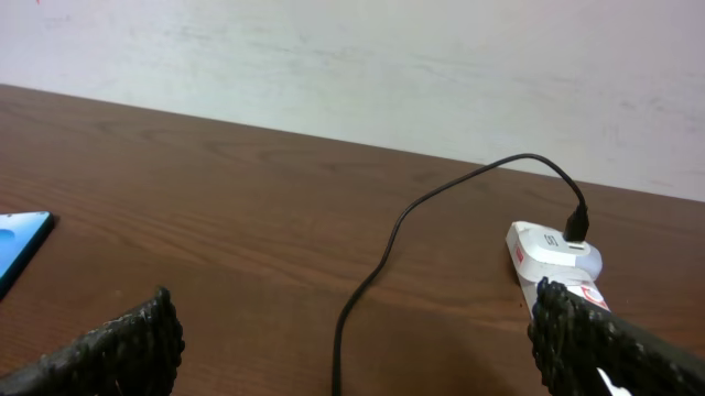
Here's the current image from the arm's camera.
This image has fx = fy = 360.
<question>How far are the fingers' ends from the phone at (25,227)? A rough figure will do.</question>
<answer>40 centimeters, roughly.</answer>
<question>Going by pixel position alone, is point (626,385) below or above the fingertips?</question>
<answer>Point (626,385) appears below the fingertips in the picture.</answer>
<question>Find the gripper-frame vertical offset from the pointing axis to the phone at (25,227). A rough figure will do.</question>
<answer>Move the gripper 10 centimeters down.</answer>
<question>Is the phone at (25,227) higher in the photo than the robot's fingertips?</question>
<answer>Yes.</answer>
